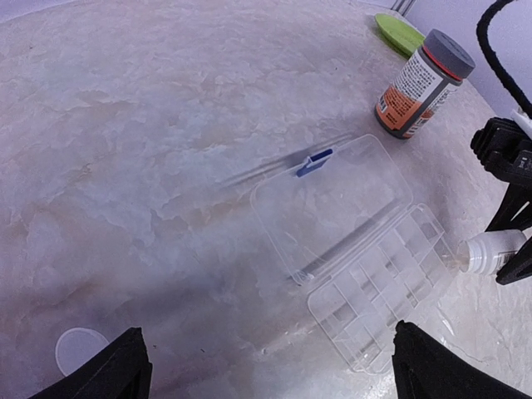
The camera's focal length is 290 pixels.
### How far into the scene is the white bottle at [486, 253], counting from the camera in cm? Round it. Say it as you would aloud.
seventeen centimetres

### The white bottle at [486, 253] right of the gripper? Return a boolean.
true

